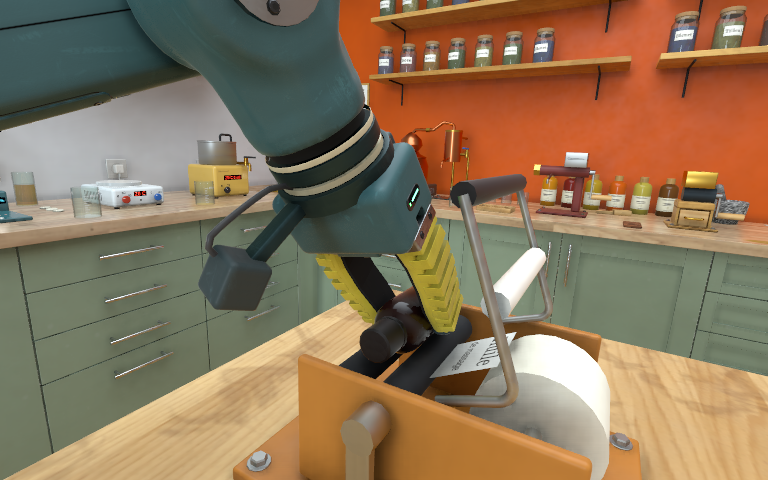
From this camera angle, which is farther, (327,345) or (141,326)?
(141,326)

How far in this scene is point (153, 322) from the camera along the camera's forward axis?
4.660 feet

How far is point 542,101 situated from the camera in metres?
2.008

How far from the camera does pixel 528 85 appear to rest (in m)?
2.028

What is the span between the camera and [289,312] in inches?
80.94

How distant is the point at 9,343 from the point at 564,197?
217.6 centimetres

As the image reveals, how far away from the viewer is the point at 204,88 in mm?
2083

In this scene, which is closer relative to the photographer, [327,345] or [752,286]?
[327,345]

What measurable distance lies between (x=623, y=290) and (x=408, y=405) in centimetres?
153.5

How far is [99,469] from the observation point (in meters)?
0.291

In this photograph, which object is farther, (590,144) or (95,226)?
(590,144)

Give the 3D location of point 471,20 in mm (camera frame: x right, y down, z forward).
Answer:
(472, -1183, 2100)

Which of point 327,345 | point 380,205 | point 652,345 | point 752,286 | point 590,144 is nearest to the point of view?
point 380,205

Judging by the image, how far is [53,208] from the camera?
4.421 feet

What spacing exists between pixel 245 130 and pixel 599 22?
219.1 centimetres

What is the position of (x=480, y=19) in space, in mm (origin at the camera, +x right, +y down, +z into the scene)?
(515, -1177, 2080)

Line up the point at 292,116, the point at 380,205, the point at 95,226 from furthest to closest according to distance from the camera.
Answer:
the point at 95,226 → the point at 380,205 → the point at 292,116

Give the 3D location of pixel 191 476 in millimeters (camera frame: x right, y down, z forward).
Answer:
(-142, 175, 288)

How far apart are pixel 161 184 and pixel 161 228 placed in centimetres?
68.7

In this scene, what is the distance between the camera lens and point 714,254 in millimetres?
1308

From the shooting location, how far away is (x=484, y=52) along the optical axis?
1945mm

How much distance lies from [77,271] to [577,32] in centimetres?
227.5

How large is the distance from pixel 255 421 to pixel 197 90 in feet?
6.997
